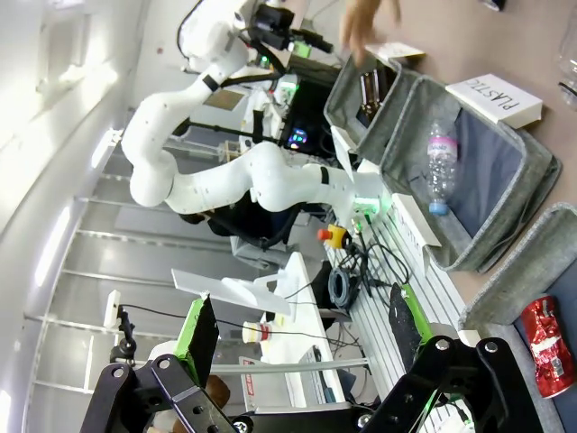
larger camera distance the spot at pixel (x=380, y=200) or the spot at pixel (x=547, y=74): the spot at pixel (x=380, y=200)
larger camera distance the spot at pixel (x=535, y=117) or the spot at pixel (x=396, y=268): the spot at pixel (x=396, y=268)
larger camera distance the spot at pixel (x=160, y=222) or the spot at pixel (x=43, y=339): the spot at pixel (x=160, y=222)
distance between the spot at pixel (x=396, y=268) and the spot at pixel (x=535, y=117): 59.5 cm
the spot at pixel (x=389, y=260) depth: 91.1 cm
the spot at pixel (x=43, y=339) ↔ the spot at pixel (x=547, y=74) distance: 323.3 cm
